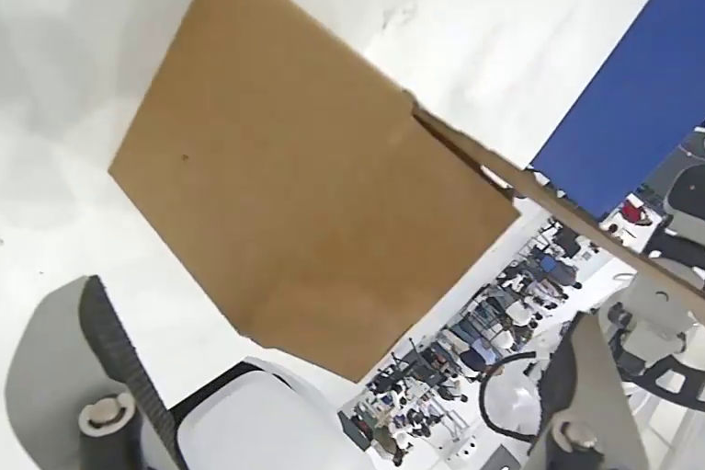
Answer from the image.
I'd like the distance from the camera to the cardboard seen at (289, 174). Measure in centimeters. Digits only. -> 11.2
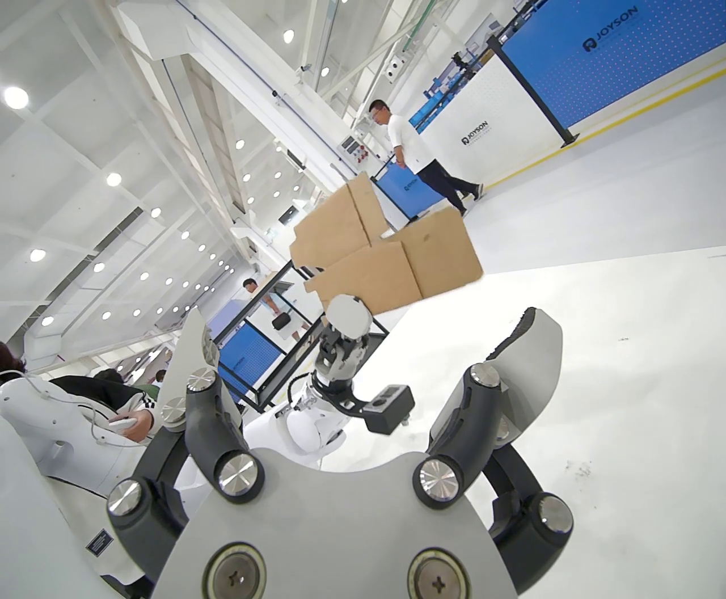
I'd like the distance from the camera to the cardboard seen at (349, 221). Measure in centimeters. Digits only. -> 31.6
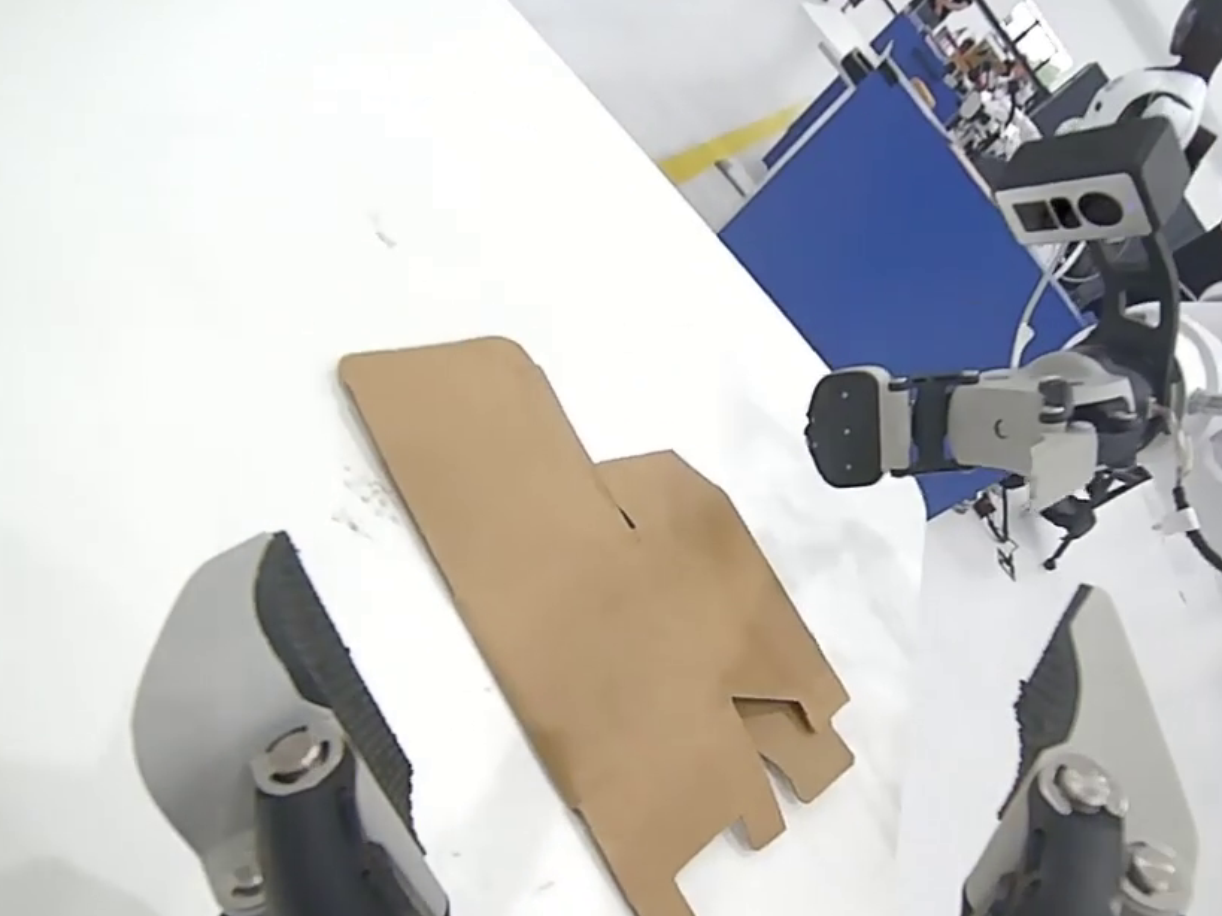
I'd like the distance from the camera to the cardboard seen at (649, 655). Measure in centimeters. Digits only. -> 28.4
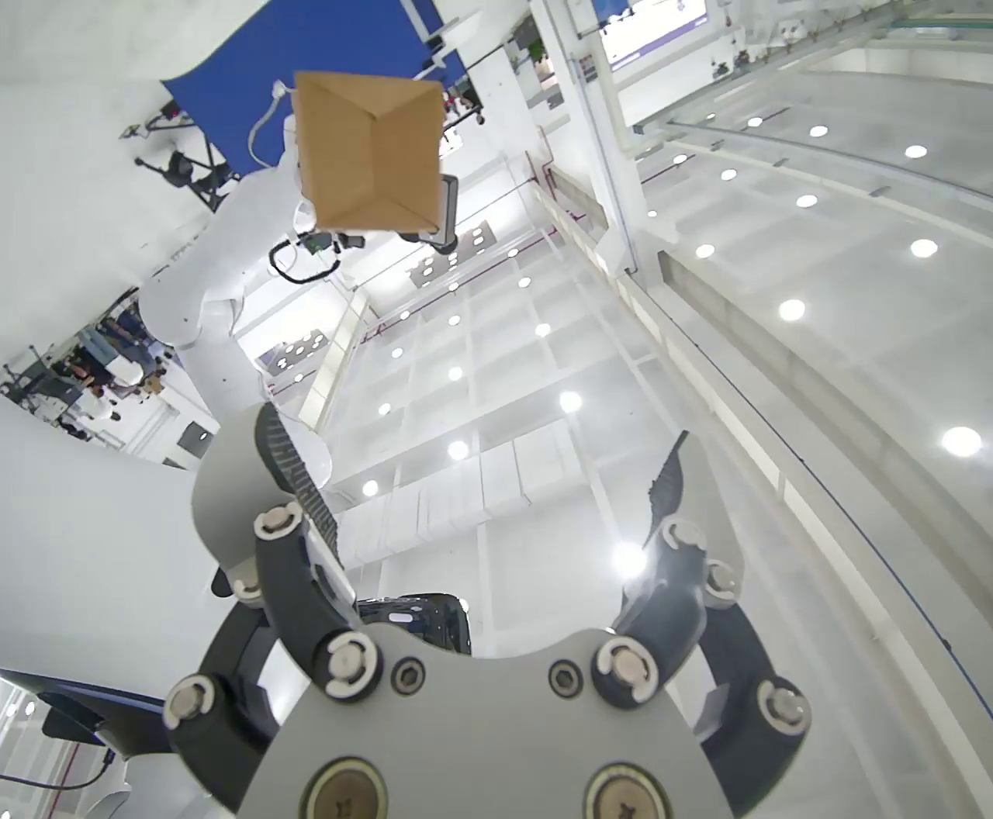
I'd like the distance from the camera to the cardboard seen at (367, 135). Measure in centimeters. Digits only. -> 21.1
